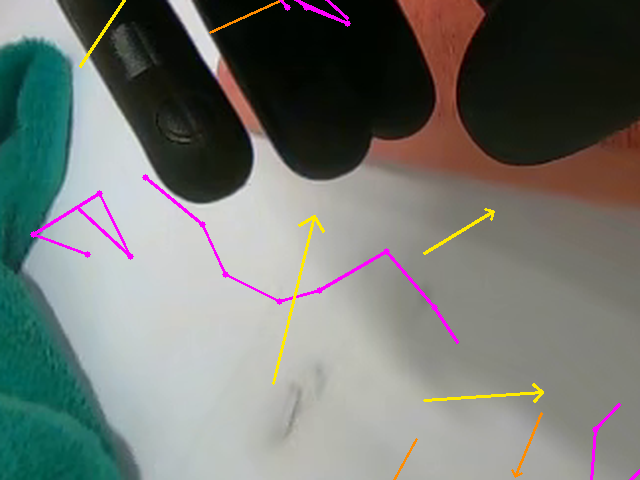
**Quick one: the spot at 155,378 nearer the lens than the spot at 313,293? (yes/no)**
no

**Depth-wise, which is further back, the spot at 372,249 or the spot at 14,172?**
Of the two, the spot at 372,249 and the spot at 14,172, the farther is the spot at 14,172.

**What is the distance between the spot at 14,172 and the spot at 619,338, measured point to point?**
The spot at 619,338 lies at a distance from the spot at 14,172 of about 11.4 inches.

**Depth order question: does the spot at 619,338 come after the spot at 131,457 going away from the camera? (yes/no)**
no

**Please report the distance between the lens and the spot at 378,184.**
The distance from the camera to the spot at 378,184 is 9.1 inches.

